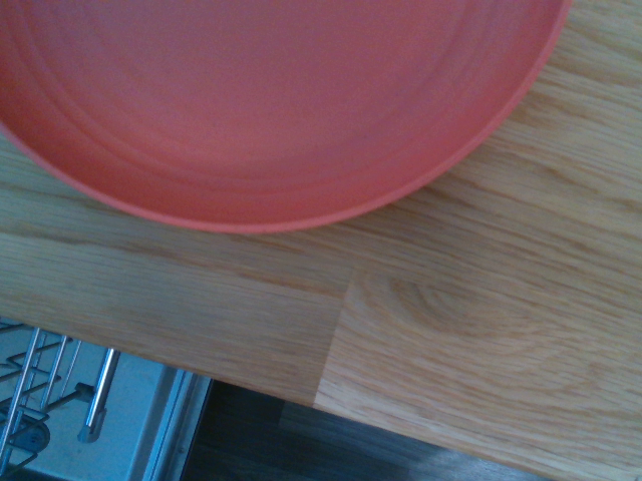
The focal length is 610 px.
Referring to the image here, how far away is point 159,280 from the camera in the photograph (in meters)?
0.225

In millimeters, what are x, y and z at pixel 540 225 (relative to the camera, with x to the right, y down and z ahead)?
(79, -3, 222)

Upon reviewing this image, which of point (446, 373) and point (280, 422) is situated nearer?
point (446, 373)

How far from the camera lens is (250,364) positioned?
0.224m

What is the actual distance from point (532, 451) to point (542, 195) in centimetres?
9.3

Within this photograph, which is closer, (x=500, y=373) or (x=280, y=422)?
(x=500, y=373)

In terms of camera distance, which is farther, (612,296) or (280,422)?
(280,422)

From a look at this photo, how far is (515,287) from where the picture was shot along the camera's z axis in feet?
0.729

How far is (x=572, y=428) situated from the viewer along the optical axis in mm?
222

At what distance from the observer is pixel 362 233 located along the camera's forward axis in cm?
22.3

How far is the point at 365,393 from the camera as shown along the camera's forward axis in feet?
0.731

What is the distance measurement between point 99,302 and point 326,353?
85mm

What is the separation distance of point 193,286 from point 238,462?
86.2cm

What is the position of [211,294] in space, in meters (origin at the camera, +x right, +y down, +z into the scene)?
(-0.041, 0.022, 0.224)

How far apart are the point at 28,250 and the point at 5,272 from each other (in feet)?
0.038

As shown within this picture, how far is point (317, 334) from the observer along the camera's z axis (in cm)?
22.3

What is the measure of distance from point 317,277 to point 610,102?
12.3 cm

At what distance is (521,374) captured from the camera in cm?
22.2

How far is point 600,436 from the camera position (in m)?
0.221

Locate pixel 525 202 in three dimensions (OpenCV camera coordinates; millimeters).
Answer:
(73, -12, 222)

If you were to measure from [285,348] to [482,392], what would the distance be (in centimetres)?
7.3
